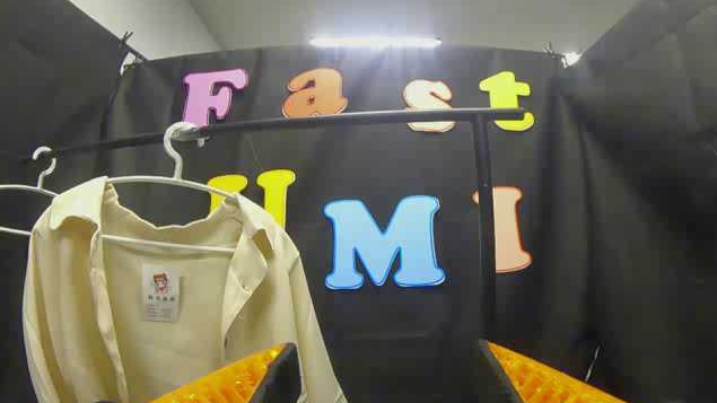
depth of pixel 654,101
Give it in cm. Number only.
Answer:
63.3
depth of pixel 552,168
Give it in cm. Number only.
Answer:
104.9
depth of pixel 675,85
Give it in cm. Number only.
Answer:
54.9
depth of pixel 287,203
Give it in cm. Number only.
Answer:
107.7
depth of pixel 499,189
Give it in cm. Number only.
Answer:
105.6
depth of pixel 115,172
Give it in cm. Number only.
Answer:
108.4
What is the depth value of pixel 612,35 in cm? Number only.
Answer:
76.5
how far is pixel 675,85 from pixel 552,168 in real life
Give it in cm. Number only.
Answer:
54.3
